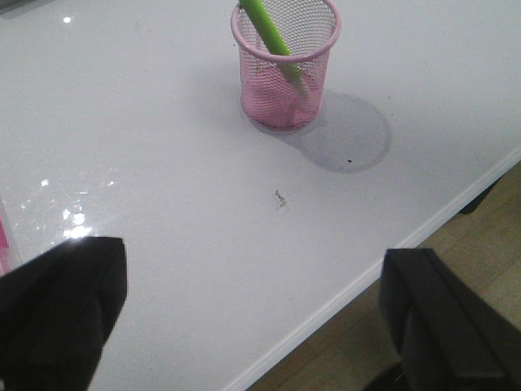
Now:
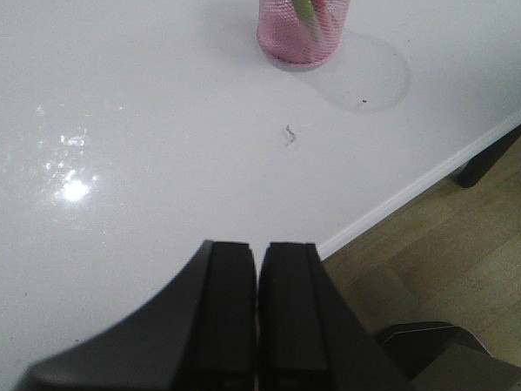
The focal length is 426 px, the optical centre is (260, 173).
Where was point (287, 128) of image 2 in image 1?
[276, 193]
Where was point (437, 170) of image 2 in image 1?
[423, 227]
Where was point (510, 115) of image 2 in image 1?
[492, 166]
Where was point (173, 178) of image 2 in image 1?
[166, 251]
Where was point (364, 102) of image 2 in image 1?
[349, 161]
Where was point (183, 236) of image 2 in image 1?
[178, 311]
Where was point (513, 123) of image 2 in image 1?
[495, 174]
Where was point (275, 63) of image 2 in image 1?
[260, 127]
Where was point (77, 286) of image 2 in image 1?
hidden
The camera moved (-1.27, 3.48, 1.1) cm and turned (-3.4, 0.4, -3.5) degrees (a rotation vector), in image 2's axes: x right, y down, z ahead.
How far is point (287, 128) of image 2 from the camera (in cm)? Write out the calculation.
In image 1: (276, 193)
Lens distortion: small
With the camera's turn undone = (276, 193) rotated by (3.4, -0.4, 3.5) degrees = (273, 169)
Parallax in y = 169 - 128 = 41 px
Pixels from centre = 169 - 173 = -4 px
Depth = (focal length * move down - pixels from centre * move ahead) / parallax = (426 * 3.48 - (-4) * 1.1) / 41 = (1482.48 - (-4.4)) / 41 = 1486.88 / 41 = 36.3 cm
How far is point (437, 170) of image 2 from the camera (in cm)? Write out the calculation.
In image 1: (423, 227)
Lens distortion: small
With the camera's turn undone = (423, 227) rotated by (3.4, -0.4, 3.5) degrees = (416, 211)
Parallax in y = 211 - 170 = 41 px
Pixels from centre = 211 - 173 = 38 px
Depth = (focal length * move down - pixels from centre * move ahead) / parallax = (426 * 3.48 - 38 * 1.1) / 41 = (1482.48 - 41.8) / 41 = 1440.68 / 41 = 35.1 cm
